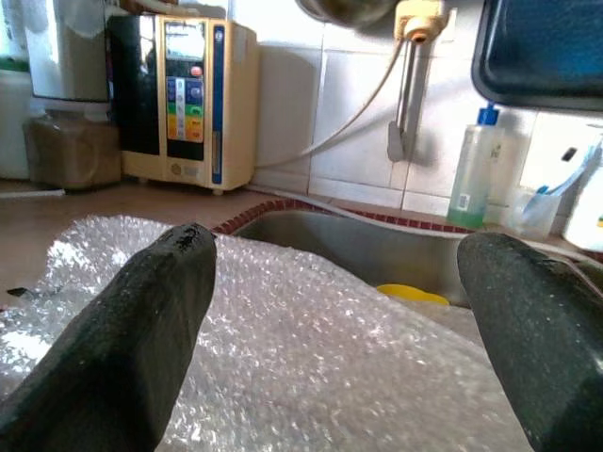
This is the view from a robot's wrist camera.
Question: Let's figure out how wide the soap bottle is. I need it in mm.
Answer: Around 50 mm, I'd say.

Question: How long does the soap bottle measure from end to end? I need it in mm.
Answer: I'd guess 202 mm.

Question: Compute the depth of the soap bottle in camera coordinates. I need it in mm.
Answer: Its depth is about 623 mm.

